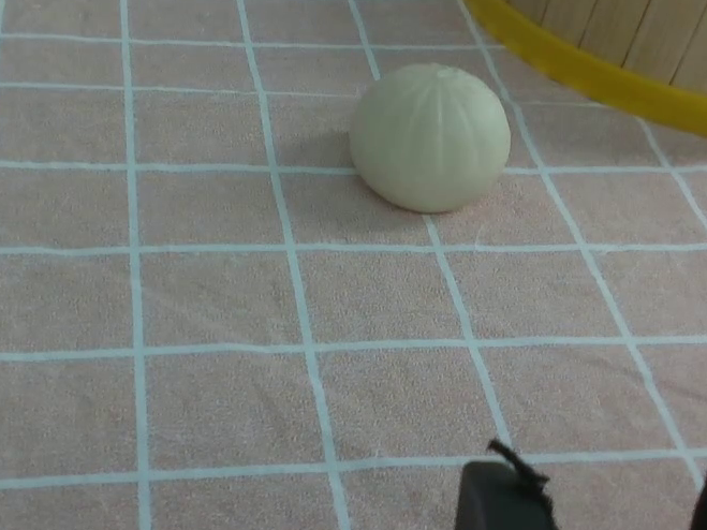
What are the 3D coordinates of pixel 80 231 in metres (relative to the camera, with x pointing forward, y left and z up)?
(0.289, 0.083, 0.010)

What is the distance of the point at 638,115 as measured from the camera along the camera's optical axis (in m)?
0.381

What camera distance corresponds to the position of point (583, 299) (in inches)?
12.00

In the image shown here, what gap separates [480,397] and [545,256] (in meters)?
0.066

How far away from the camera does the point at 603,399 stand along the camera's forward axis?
0.910 ft

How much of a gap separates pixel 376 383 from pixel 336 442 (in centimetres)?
2.4

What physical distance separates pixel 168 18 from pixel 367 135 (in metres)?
0.118

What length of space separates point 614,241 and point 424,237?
0.206ft

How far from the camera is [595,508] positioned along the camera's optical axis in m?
0.251

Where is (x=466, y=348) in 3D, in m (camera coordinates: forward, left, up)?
(0.283, -0.032, -0.024)

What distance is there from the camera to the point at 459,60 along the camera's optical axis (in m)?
0.395

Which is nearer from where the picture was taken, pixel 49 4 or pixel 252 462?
pixel 252 462

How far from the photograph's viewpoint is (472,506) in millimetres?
107

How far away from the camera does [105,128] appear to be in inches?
12.86

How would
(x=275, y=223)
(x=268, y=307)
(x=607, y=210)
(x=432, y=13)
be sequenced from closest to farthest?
(x=268, y=307)
(x=275, y=223)
(x=607, y=210)
(x=432, y=13)

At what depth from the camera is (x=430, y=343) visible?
11.08 inches

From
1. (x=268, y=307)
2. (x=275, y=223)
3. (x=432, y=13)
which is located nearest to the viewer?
(x=268, y=307)

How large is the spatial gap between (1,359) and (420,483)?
0.374 ft

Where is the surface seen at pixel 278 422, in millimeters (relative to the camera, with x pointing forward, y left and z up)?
(252, 20, -41)

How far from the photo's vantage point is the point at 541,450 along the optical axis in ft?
0.856

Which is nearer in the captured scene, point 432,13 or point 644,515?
point 644,515

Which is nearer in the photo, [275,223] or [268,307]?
[268,307]

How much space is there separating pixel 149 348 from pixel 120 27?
16.4 centimetres
